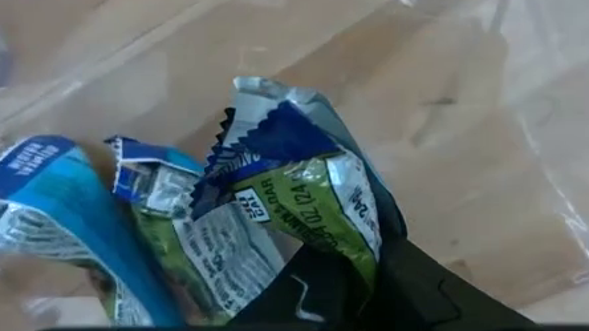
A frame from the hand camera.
the depth at the green-and-blue granola bar at <299, 188>?

about 7.8 cm

So how far away from us is point <222, 217> in this picture?

about 12.8 cm

Please give distance of the green-and-blue granola bar at <299, 188> from point <64, 134>.

about 9.9 cm

How far off is point <403, 47> from whoever took this picture?

about 12.6 cm

